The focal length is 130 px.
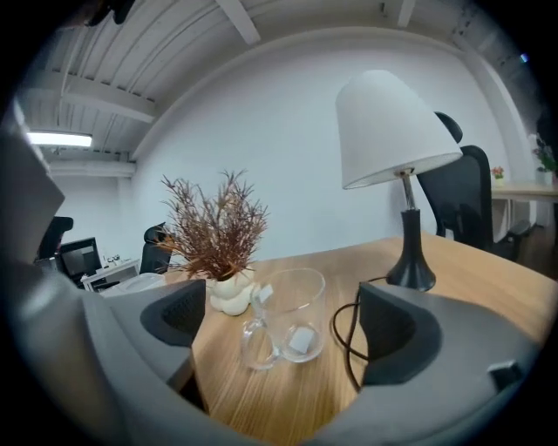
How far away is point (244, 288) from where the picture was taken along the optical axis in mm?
227

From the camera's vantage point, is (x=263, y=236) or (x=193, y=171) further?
(x=193, y=171)

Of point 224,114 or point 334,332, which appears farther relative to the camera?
point 224,114

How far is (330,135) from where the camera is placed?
2.548 ft

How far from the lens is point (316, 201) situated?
2.867 feet

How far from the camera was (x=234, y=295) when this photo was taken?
0.680 feet

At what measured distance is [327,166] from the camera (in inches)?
32.26

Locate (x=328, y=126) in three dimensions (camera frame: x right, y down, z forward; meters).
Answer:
(0.332, -0.655, 0.770)

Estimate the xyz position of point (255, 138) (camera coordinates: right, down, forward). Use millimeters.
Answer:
(-192, -643, 924)

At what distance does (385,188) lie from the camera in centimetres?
73.0

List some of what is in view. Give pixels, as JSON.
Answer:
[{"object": "clear glass cup", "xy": [285, 327]}]

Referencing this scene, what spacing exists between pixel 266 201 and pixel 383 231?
869 millimetres

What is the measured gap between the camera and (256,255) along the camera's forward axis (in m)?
1.074

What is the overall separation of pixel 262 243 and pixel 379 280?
0.899 metres

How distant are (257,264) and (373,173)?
1.493ft

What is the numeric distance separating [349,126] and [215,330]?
1.324 ft

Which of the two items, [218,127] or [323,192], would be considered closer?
[323,192]

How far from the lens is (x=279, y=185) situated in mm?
931
